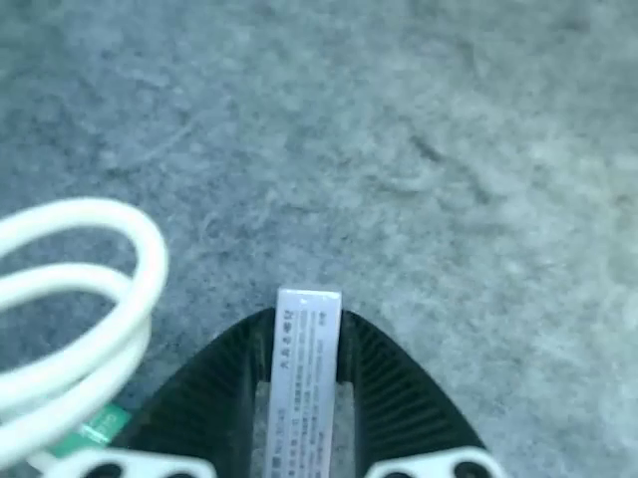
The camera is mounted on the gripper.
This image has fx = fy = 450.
the printed label seen at (304, 389) depth value: 11.8 centimetres.
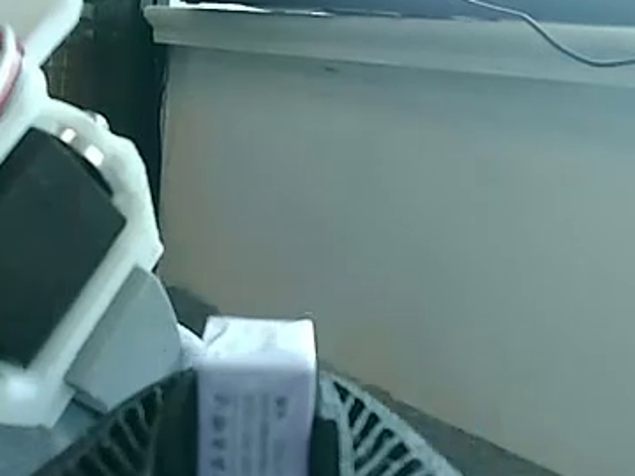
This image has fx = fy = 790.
the point at (364, 311) depth value: 57.9 centimetres.
